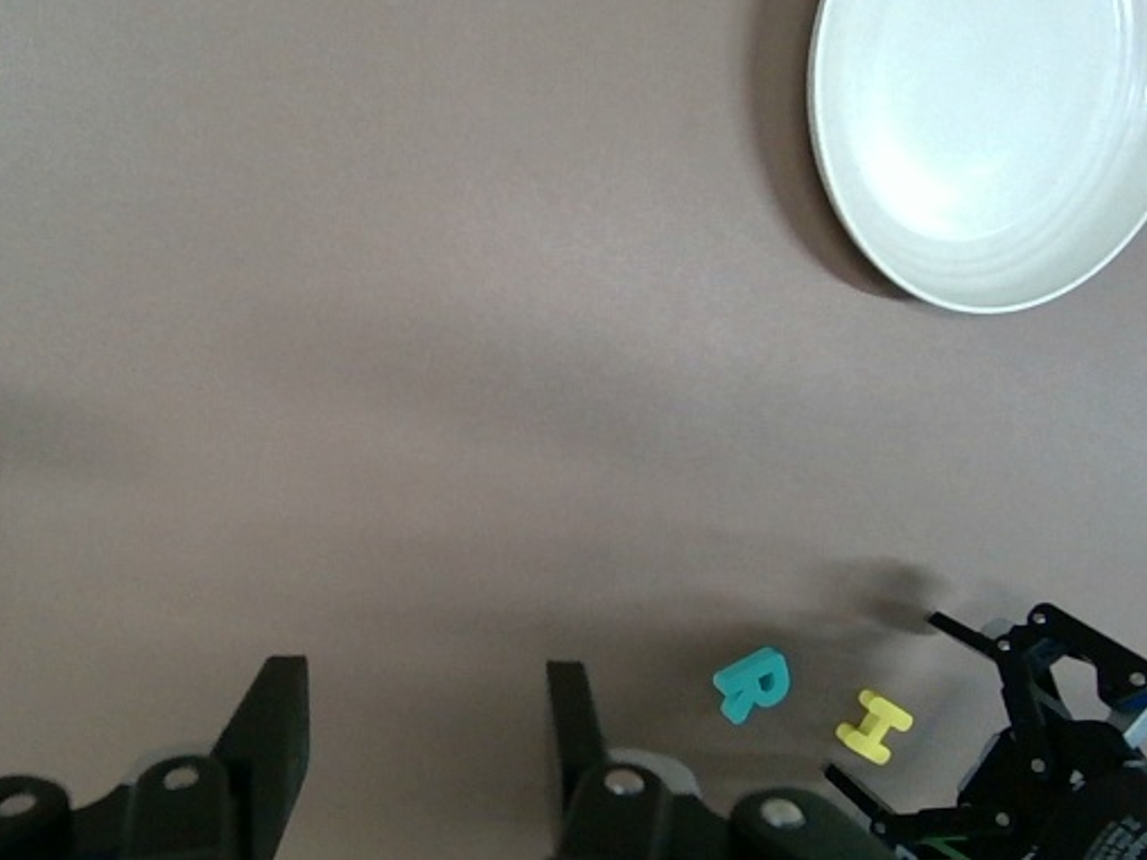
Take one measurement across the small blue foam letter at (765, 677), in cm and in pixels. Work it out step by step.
Physical size ≈ 3.3 cm
Opposite edges: (725, 699), (787, 666)
Apparent size = sqrt((787 - 725)^2 + (699 - 666)^2) = 70 px
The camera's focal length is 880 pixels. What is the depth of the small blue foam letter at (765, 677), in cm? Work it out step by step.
Distance = focal length * physical size / apparent size = 880 * 3.3 / 70 = 41.5 cm
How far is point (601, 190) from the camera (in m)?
0.342
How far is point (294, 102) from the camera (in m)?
0.304
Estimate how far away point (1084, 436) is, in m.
0.440
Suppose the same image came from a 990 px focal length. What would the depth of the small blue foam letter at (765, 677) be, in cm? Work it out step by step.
Distance = focal length * physical size / apparent size = 990 * 3.3 / 70 = 46.7 cm
